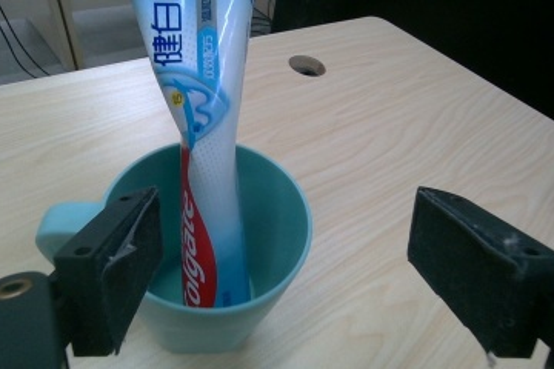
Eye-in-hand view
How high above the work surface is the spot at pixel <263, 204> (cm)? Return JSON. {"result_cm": 7.8}
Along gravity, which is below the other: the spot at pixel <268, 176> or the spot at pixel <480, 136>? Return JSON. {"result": "spot at pixel <480, 136>"}
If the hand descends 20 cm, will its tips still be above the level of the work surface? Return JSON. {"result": false}
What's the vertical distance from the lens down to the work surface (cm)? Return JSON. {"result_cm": 21.7}
